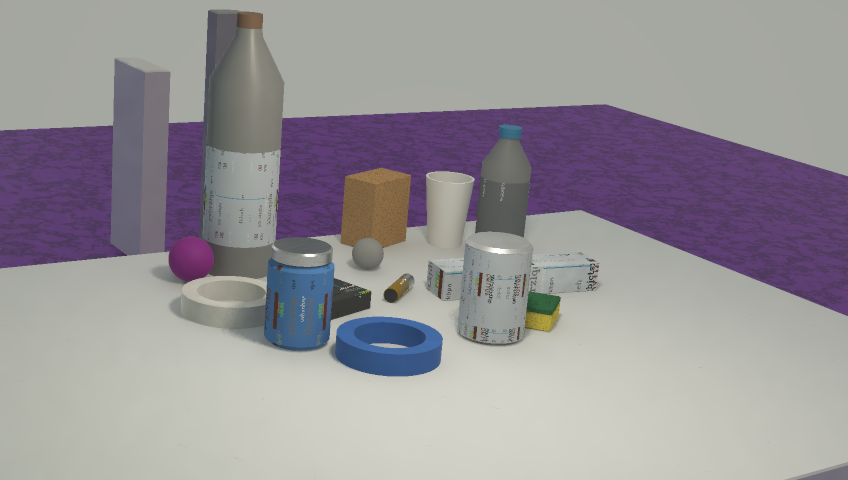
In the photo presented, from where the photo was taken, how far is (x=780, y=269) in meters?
4.867

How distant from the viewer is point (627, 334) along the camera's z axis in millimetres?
1544

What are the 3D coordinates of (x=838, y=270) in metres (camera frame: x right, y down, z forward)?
(1.508, 0.111, 4.919)

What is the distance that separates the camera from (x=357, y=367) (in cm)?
136.7

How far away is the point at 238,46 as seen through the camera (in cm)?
156.0

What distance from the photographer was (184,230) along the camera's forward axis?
4697 mm

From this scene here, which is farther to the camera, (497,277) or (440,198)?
(440,198)

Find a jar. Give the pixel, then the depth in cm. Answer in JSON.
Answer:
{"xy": [299, 293], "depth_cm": 138.3}

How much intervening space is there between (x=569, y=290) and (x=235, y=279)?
418 mm

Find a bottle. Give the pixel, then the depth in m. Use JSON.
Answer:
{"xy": [243, 153], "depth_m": 1.570}

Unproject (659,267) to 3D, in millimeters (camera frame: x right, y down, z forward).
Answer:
(316, 37, 1815)

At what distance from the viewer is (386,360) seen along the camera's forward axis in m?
1.356

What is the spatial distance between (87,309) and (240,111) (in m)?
0.285

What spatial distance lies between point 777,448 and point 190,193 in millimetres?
4113

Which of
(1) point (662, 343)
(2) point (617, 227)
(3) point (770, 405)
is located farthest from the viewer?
(2) point (617, 227)

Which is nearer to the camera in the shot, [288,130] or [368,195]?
[368,195]

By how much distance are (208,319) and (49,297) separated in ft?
0.625

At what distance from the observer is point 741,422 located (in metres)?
1.324

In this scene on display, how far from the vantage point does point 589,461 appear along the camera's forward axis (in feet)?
3.962
